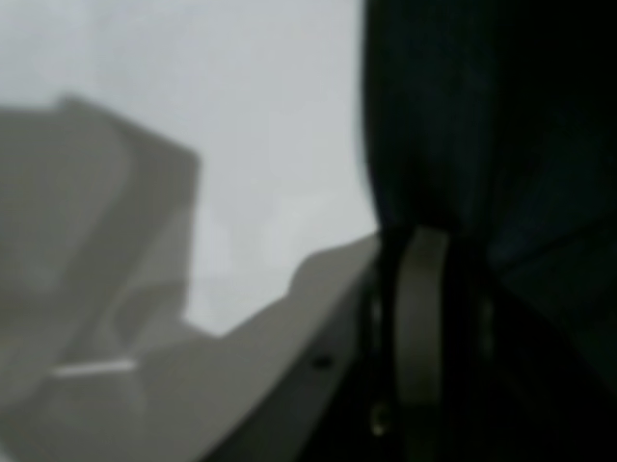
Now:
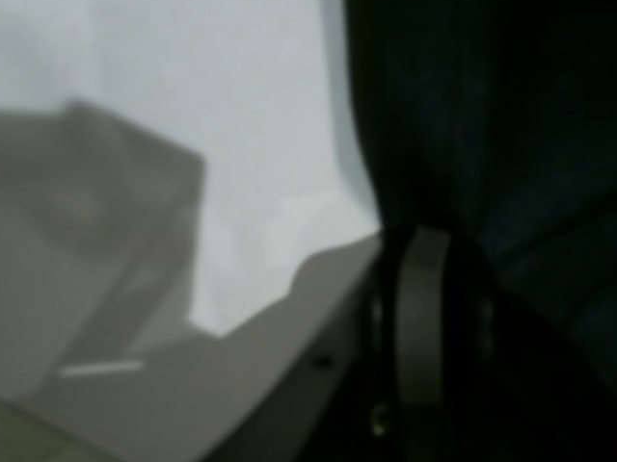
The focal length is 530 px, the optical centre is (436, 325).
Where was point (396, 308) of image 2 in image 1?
on the gripper
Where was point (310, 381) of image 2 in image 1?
on the gripper
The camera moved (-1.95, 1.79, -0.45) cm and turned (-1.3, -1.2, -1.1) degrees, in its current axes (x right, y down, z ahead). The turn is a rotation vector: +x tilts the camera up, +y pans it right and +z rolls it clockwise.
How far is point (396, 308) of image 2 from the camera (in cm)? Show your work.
Same point in image 1: it moves with the camera, so can't triangulate
Estimated depth ≈ 8.9 cm
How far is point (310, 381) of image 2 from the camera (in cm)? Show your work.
Same point in image 1: it moves with the camera, so can't triangulate
Estimated depth ≈ 7.5 cm
